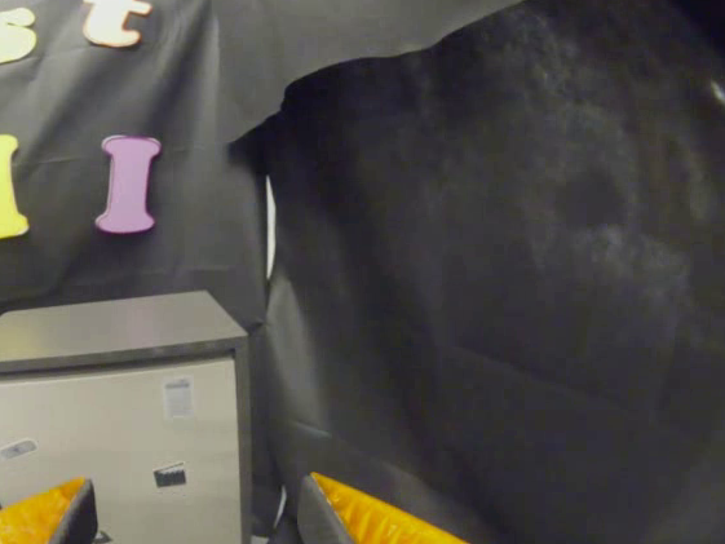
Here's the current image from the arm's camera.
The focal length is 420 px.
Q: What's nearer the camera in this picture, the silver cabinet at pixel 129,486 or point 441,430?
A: The silver cabinet at pixel 129,486 sits closer.
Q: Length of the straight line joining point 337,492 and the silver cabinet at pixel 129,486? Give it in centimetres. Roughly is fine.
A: ~44 centimetres
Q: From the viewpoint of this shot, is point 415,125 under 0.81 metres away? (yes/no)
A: Yes
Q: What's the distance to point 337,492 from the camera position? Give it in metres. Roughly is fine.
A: 0.13 metres, roughly.
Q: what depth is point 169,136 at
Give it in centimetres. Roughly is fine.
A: Point 169,136 sits about 96 centimetres away.
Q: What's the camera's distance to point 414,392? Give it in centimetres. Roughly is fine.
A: That's 71 centimetres.
